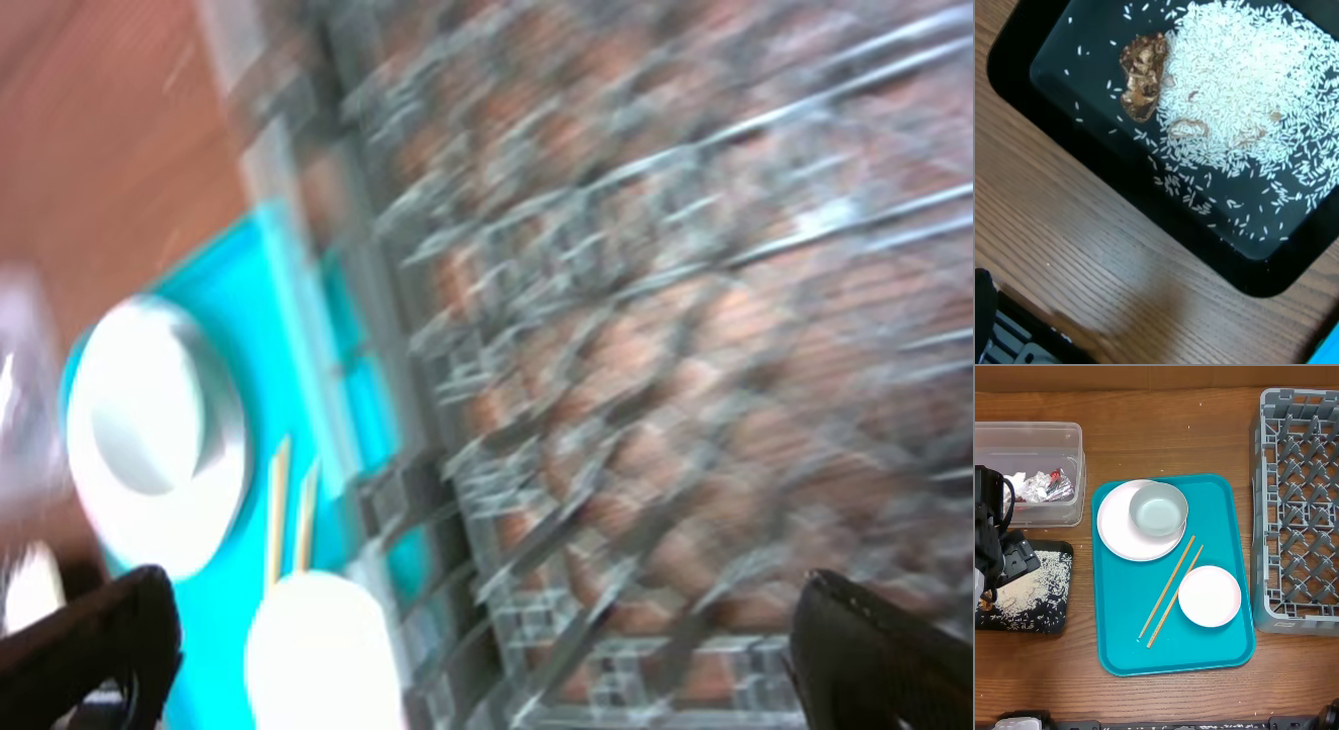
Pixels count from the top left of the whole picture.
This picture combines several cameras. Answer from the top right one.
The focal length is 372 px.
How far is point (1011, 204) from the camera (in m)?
0.326
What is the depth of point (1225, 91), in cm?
27.4
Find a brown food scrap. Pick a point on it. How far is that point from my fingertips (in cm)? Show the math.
Where the fingertips would meet: pixel (1170, 290), depth ≈ 9.5 cm
Brown food scrap: pixel (1144, 73), depth ≈ 26.0 cm
Forward = object depth - fingertip depth = 26.0 - 9.5 = 16.5 cm
Right of the fingertips ≈ -2.0 cm
Down from the fingertips ≈ -9.4 cm
Distance = √(forward² + right² + down²) = √(16.5² + (-2.0)² + (-9.4)²) = 19.1 cm
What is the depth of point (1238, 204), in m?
0.289
